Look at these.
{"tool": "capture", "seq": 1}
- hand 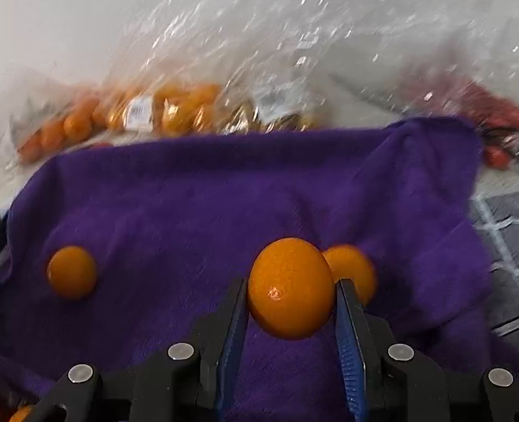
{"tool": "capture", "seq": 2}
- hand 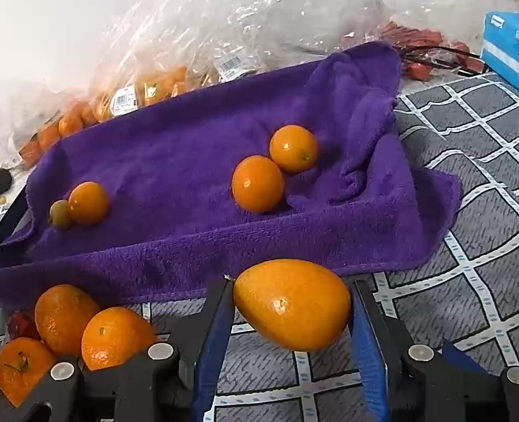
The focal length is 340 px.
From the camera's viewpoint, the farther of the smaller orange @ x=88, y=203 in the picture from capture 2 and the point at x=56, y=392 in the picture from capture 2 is the smaller orange @ x=88, y=203 in the picture from capture 2.
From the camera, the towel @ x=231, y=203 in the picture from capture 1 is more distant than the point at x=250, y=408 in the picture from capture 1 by 11 centimeters.
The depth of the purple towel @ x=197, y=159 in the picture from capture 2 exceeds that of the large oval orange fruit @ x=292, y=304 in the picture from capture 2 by 17 centimeters.
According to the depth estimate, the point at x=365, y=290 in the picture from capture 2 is 10 centimeters from the camera.
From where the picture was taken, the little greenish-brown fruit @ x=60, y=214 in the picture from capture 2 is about 24 centimeters away.
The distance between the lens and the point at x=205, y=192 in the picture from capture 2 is 23 centimeters.
